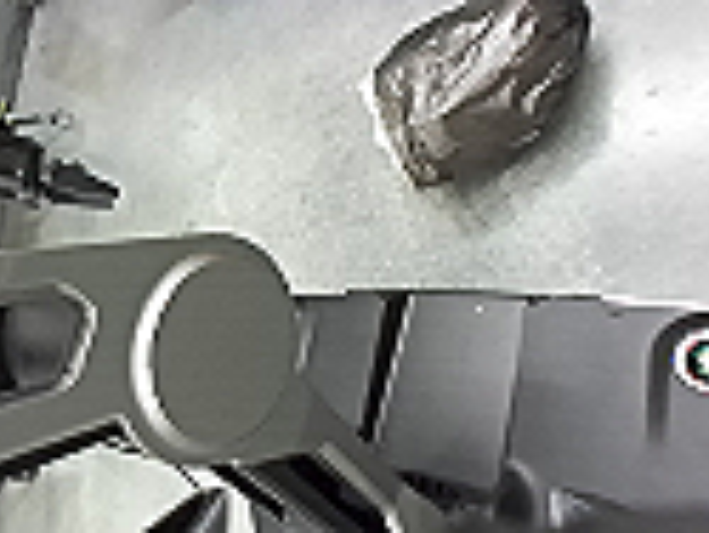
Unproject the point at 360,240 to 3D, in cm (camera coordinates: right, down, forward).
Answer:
(1.1, -5.5, 110.7)

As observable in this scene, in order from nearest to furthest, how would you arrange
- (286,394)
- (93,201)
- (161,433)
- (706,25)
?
(161,433)
(286,394)
(93,201)
(706,25)

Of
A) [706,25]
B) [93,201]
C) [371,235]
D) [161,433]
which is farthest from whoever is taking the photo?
[371,235]

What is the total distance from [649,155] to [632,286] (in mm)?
202

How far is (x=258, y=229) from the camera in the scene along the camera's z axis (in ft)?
4.348

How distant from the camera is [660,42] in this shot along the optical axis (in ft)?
2.687

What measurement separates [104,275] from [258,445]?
137 millimetres

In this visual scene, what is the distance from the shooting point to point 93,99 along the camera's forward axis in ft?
7.092

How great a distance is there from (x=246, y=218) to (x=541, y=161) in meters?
0.767

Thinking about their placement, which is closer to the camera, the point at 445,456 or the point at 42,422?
the point at 42,422

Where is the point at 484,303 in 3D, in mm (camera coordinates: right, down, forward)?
(169, 48, 680)

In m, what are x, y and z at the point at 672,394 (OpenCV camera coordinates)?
(0.288, 0.116, 0.482)

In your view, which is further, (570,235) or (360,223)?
(360,223)

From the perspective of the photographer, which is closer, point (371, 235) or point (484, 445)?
point (484, 445)

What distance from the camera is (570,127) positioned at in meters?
0.876

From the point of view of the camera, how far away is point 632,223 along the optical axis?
796 millimetres

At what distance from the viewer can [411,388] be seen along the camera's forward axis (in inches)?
27.04

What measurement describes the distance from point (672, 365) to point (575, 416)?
0.099 m

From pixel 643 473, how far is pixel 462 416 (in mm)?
201

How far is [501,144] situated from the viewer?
0.835 m

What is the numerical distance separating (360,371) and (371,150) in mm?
589

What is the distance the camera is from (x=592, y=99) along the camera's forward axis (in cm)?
86.4

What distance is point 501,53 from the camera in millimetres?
762
